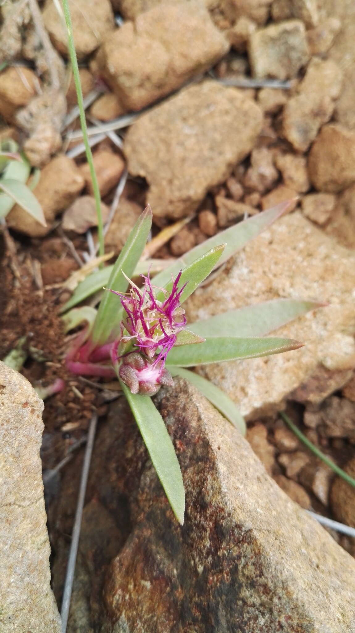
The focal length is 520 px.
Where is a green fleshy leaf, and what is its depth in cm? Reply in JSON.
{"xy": [159, 449], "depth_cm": 13.6}
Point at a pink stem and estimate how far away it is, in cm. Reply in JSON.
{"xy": [89, 369], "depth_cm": 17.7}
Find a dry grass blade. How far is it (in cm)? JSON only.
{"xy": [164, 236], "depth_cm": 21.8}
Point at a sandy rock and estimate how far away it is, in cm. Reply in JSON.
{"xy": [190, 146], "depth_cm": 21.3}
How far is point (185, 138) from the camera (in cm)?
21.3
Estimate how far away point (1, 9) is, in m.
0.20
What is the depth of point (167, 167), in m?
0.21
